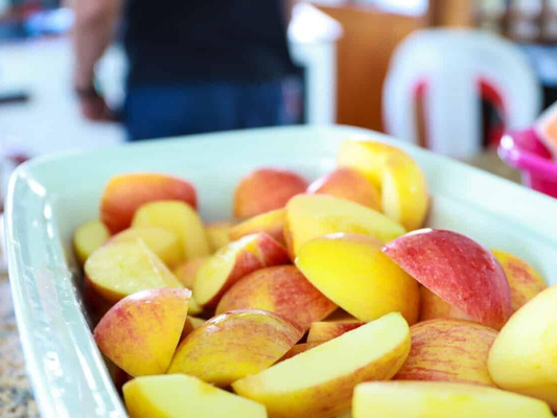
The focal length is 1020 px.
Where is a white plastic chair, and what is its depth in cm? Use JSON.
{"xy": [458, 88], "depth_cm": 258.5}
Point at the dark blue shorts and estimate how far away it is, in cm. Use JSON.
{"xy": [203, 108], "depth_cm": 270.3}
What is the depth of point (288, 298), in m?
1.022
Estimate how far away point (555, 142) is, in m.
1.386
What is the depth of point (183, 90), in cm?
264.8
